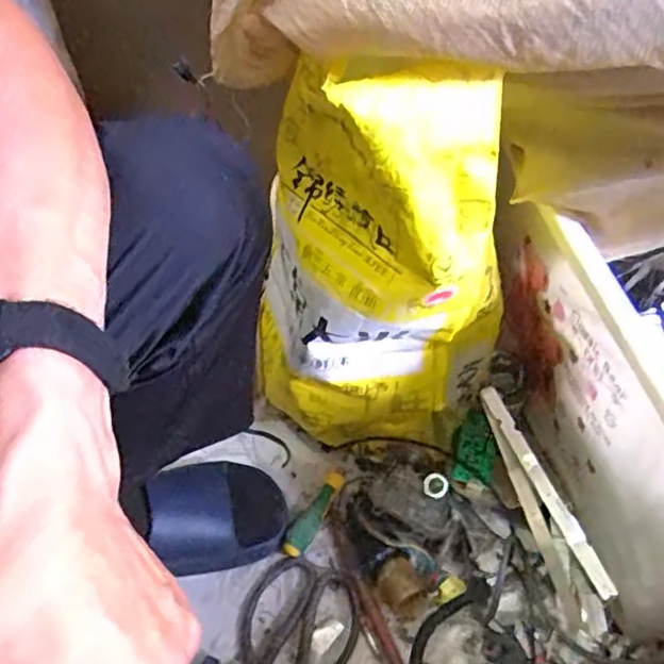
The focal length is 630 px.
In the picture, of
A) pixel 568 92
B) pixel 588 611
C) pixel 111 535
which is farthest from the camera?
pixel 588 611

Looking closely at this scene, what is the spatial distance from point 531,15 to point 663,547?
0.47 meters

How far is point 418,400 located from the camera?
603 millimetres

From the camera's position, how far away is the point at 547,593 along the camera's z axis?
62.0 centimetres

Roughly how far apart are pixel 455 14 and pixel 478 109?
0.07 meters

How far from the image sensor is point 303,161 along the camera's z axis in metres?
0.48

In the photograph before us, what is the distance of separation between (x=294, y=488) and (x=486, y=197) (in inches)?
17.53

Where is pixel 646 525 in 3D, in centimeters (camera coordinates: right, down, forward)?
(28.1, 17.2, 55.8)

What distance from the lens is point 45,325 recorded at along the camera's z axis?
25.7cm

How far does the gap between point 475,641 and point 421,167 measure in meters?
0.47

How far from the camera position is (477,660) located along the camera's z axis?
0.60 m

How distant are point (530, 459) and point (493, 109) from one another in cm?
37.1

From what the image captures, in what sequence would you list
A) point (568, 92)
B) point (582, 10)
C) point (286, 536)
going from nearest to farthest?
point (582, 10) < point (568, 92) < point (286, 536)

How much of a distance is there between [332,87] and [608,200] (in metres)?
0.24

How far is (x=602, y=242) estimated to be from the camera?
50.3 cm

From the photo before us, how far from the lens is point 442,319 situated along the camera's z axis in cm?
49.2

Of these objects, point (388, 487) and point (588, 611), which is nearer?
point (588, 611)

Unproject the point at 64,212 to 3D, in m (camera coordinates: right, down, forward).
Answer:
(-0.122, -0.055, 0.286)

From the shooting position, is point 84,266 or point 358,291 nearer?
point 84,266

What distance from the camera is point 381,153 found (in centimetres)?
35.2

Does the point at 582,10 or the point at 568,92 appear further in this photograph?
the point at 568,92

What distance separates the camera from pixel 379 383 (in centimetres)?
58.7

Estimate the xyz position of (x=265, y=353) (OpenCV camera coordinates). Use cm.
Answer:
(-6.9, 2.3, 64.8)
